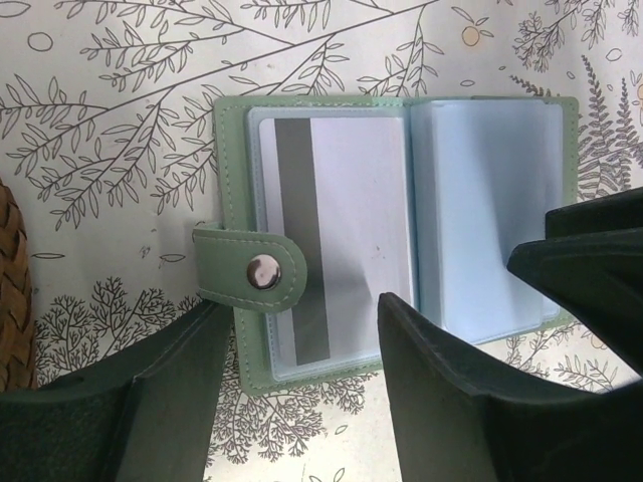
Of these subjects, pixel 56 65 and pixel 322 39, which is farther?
pixel 322 39

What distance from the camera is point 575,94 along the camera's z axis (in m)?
0.201

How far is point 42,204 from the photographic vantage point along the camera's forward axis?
129 millimetres

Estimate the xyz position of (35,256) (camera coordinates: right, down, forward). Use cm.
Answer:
(-8.8, 0.5, 12.9)

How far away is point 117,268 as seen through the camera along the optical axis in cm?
13.7

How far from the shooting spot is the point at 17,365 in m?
0.109

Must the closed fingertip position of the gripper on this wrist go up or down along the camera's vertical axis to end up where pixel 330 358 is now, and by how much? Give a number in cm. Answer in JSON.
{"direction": "down", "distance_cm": 2.4}

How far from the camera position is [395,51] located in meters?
0.167

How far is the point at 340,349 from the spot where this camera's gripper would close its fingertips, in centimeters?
2.7

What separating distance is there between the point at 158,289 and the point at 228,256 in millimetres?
35

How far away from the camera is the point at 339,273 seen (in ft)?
0.510

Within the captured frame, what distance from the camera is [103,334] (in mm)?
137

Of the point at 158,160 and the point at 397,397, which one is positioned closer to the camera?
the point at 397,397

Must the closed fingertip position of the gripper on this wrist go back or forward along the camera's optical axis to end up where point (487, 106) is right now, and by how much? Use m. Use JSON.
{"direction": "forward", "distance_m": 0.019}

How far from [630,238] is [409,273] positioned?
0.232 ft

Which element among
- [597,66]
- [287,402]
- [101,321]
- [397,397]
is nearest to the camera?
[397,397]

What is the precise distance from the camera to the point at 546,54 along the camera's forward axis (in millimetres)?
193

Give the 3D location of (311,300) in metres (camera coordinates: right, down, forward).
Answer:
(-0.004, 0.021, 0.154)

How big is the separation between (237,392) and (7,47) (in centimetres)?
13.0

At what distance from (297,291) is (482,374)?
0.174 feet

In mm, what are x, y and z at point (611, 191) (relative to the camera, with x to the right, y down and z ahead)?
(142, -24, 214)

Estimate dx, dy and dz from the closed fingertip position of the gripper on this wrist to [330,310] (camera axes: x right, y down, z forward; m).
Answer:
(0.009, 0.005, 0.007)

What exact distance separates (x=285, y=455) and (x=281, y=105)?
13.0cm

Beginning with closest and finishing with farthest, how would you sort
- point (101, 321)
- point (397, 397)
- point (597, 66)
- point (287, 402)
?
point (397, 397)
point (101, 321)
point (287, 402)
point (597, 66)

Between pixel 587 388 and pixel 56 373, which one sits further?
pixel 587 388

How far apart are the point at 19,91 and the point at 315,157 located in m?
0.094

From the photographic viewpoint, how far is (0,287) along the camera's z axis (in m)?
0.102
